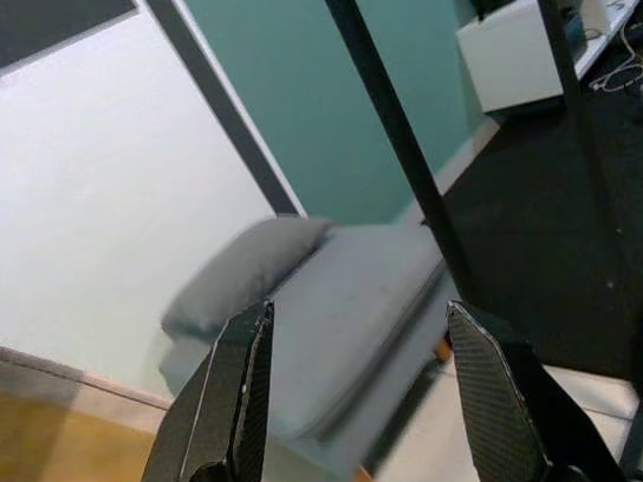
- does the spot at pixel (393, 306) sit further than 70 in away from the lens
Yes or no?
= no
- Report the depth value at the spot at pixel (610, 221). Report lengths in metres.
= 0.622
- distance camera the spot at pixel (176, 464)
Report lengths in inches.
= 2.7
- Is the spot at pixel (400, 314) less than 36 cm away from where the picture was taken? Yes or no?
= no
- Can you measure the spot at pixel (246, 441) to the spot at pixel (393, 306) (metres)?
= 0.826
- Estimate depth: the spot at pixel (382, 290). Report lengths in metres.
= 0.929
